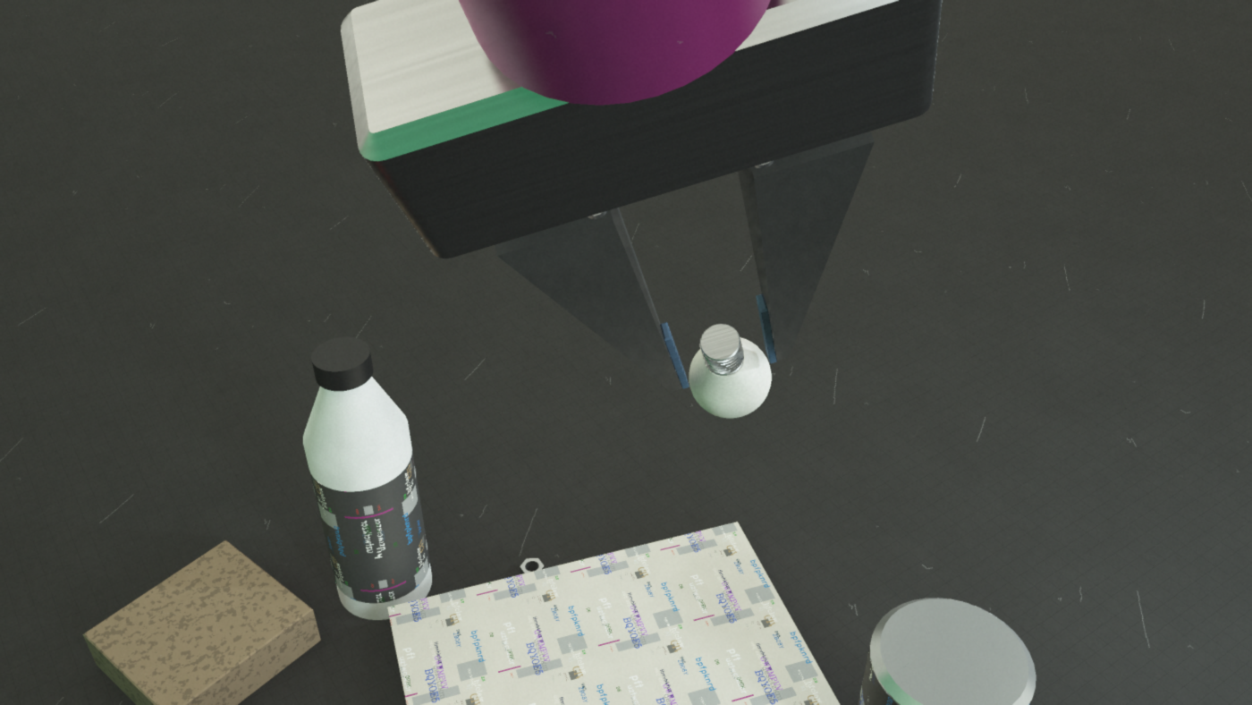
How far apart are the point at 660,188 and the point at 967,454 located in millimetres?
623

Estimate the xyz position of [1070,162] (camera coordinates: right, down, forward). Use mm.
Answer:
(448, -192, 1129)

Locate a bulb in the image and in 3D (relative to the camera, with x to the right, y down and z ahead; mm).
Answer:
(729, 373), at (30, 6, 327)

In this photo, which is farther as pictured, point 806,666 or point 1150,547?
point 1150,547

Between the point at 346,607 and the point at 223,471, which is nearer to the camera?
the point at 346,607

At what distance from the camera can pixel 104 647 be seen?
0.61 metres

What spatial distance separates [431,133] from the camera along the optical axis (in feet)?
0.61

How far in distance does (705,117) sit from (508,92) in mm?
35

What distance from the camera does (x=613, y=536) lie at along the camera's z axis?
0.72 m

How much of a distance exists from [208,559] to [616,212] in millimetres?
509

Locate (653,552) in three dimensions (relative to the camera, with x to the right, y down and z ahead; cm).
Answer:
(1.6, 12.1, 67.5)

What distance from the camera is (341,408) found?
1.916ft

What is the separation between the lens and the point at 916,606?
0.53 m

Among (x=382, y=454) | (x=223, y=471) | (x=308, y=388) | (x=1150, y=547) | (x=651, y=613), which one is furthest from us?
(x=308, y=388)

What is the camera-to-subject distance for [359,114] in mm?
189

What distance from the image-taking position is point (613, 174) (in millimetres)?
205

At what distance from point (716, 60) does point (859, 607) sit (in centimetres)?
55.3

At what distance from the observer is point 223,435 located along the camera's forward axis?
79.9 centimetres
